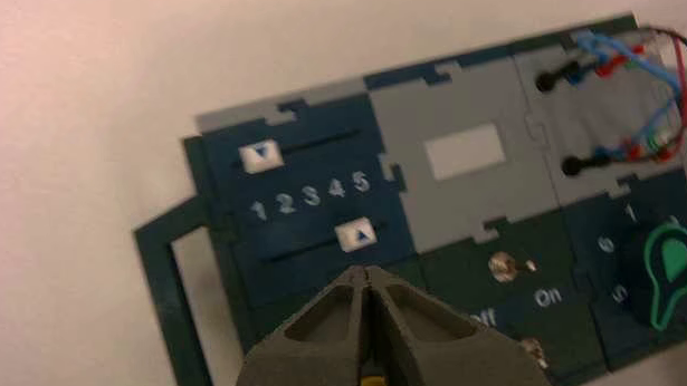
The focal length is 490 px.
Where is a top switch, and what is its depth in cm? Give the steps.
Position in the image: (261, 157)
Opposite edges: (241, 162), (279, 151)
Size in pixels = √((279 - 241)² + (162 - 151)²) = 40 px
True size ≈ 2.1 cm
Distance from the camera = focal length × true size / size in pixels = 490 × 2.1 / 40 = 25.7 cm
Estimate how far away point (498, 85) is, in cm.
30.5
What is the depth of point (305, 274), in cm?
27.2
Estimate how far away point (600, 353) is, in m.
0.303
